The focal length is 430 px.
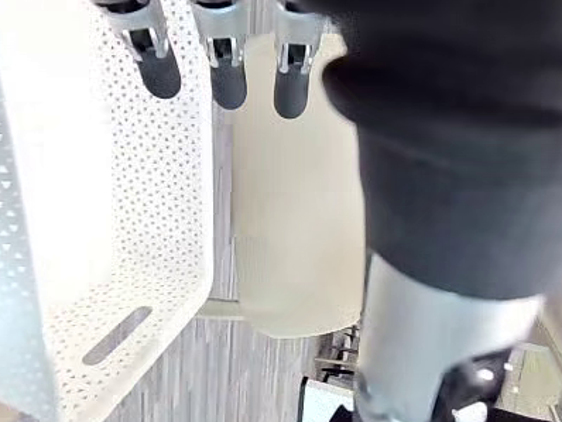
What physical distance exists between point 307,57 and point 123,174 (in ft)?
1.266

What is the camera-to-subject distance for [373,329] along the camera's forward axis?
0.095 m

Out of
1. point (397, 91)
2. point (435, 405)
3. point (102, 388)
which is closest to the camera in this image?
point (397, 91)

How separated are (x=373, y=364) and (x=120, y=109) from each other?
0.431m

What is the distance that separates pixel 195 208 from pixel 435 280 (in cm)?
42.7

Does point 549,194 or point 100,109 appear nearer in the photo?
point 549,194

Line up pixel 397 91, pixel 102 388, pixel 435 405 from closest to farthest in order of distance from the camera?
pixel 397 91
pixel 435 405
pixel 102 388

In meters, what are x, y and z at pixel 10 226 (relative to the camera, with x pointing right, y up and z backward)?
(-0.162, -0.009, -0.258)

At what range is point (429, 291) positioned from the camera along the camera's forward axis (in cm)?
7.9

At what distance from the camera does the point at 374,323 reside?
9.4cm

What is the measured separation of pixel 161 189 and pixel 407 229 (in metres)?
0.442

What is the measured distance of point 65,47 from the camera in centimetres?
40.2

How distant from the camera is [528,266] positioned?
7.0 centimetres

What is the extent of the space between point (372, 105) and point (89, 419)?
403mm

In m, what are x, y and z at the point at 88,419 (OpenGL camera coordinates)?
(-0.162, -0.174, -0.371)

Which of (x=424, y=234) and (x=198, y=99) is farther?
(x=198, y=99)

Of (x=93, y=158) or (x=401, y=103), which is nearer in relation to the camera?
(x=401, y=103)

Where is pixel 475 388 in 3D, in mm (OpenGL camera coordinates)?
(42, -39, -96)

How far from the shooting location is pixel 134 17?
0.378ft

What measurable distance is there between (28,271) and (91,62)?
0.836 feet

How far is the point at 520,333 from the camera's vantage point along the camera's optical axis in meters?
0.087

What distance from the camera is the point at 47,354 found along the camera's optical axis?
0.290 m

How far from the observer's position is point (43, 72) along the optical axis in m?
0.390
